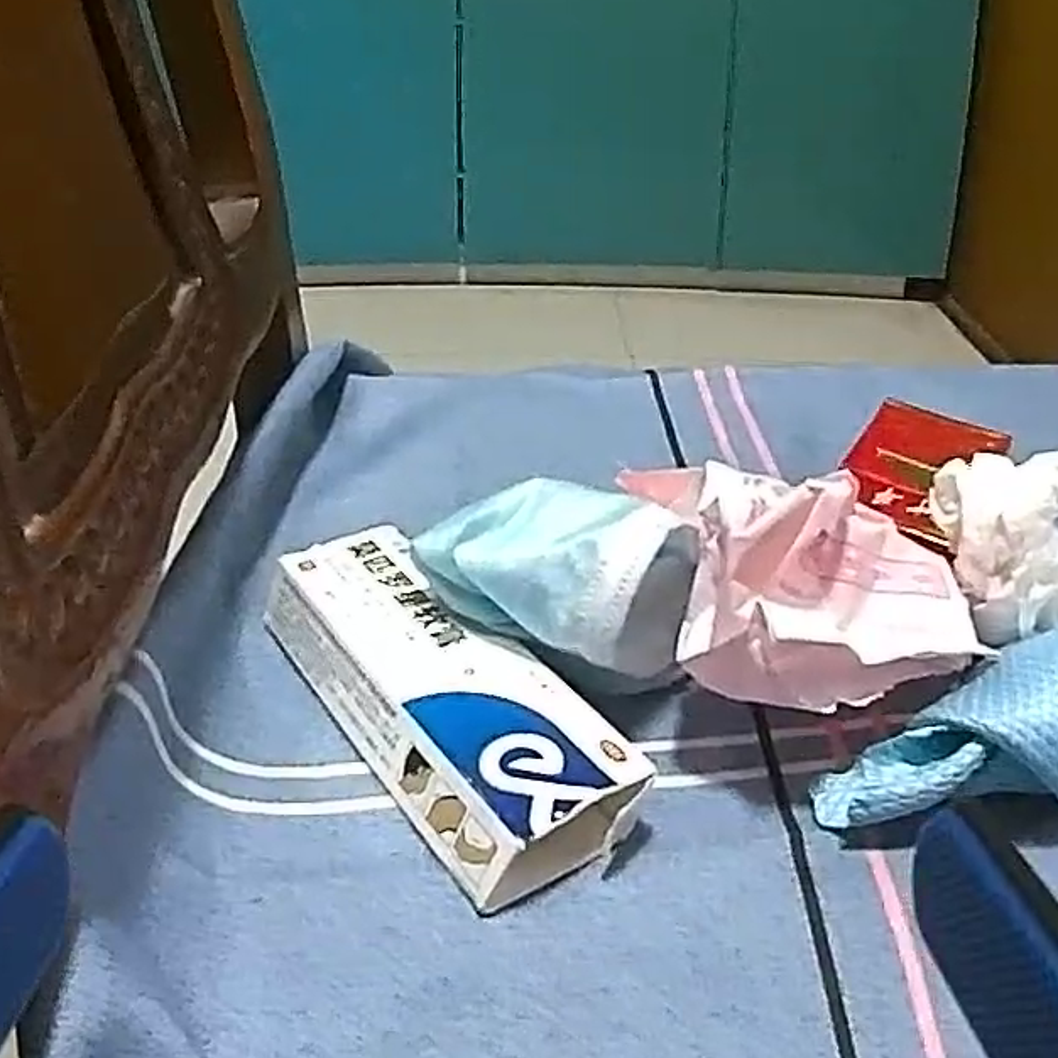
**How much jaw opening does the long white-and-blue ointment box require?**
approx. 5.1 centimetres

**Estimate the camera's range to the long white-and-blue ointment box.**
approx. 24.9 centimetres

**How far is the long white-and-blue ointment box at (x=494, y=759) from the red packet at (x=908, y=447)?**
approx. 21.2 centimetres

